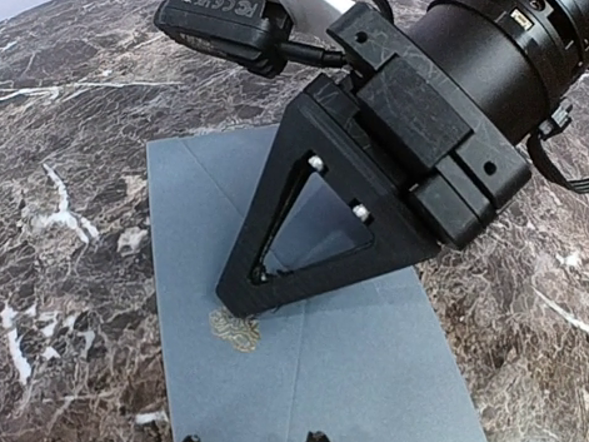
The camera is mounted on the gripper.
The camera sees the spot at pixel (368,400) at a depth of 14.5 centimeters.
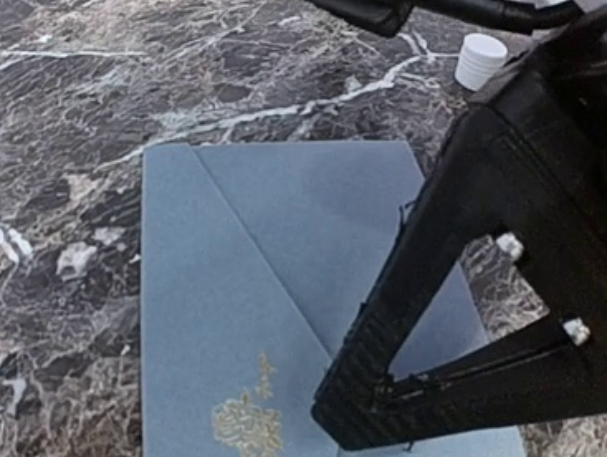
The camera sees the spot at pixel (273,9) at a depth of 31.6 centimeters.
